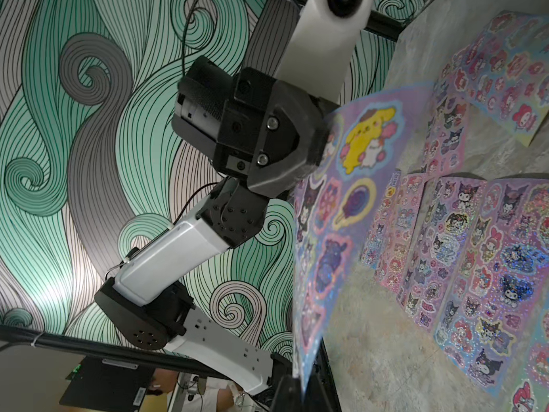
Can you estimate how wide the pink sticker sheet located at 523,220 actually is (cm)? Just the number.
7.4
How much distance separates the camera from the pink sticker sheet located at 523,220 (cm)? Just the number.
21.8
